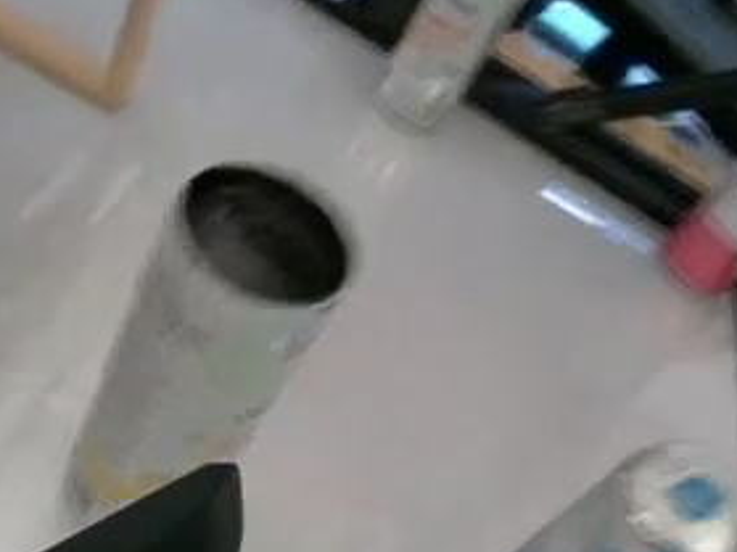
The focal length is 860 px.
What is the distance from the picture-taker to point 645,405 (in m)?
0.541

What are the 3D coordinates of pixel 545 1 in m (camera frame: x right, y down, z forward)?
(0.191, -0.293, 0.933)

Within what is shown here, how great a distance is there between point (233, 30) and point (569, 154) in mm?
281

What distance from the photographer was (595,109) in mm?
683

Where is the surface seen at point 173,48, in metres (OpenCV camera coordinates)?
(-0.122, -0.142, 0.562)

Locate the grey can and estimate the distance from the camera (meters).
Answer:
(217,342), 0.246 meters

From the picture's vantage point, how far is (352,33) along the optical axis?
2.230ft

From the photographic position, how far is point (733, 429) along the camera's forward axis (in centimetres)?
57.0

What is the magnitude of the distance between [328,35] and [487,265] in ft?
0.738

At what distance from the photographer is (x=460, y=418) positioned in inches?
18.08

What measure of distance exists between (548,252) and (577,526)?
0.317 m

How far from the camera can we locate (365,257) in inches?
20.20

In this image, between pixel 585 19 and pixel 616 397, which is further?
pixel 585 19

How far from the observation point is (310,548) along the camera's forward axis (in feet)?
1.202

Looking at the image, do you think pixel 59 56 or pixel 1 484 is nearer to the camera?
pixel 1 484

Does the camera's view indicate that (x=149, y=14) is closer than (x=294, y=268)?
No

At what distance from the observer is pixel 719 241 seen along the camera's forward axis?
2.084ft

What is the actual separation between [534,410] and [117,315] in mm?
238
